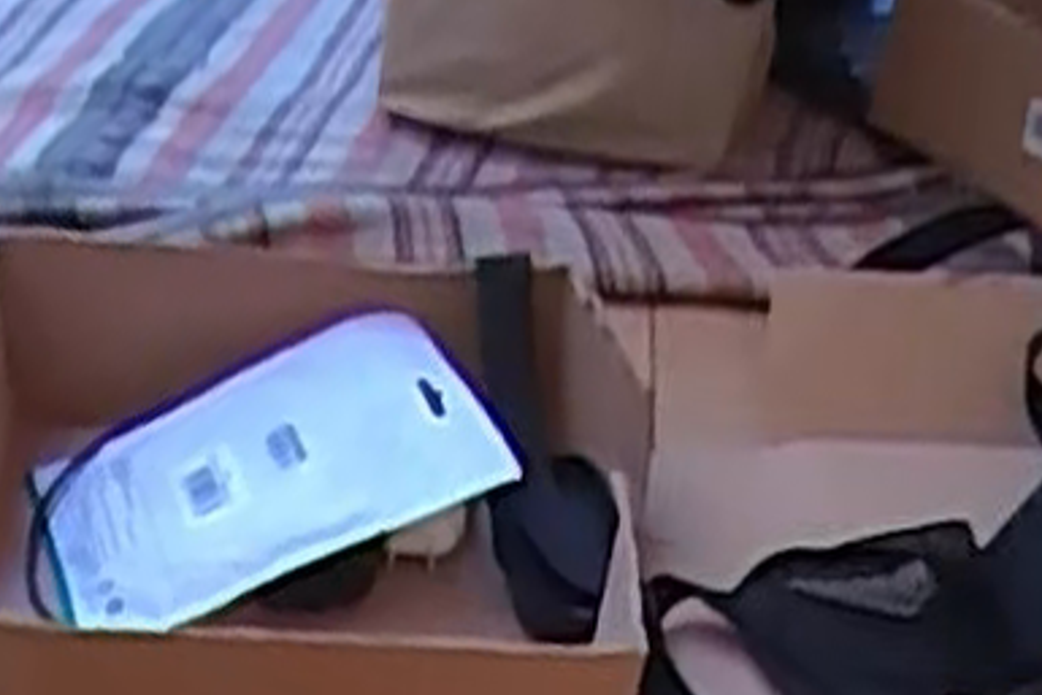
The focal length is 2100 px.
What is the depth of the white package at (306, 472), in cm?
88.9
